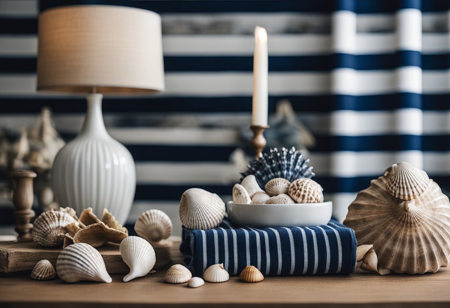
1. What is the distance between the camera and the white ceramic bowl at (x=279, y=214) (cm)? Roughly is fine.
Depth: 106 centimetres.
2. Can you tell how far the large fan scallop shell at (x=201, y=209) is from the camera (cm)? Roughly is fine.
Maybe 108 centimetres.
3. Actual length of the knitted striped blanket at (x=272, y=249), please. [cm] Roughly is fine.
That's around 28 centimetres.
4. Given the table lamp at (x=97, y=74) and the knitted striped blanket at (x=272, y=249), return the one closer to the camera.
Pretty sure it's the knitted striped blanket.
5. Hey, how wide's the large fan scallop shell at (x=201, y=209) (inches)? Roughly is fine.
3 inches or so.
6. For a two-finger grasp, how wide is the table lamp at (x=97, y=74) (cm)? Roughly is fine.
Something like 28 centimetres.
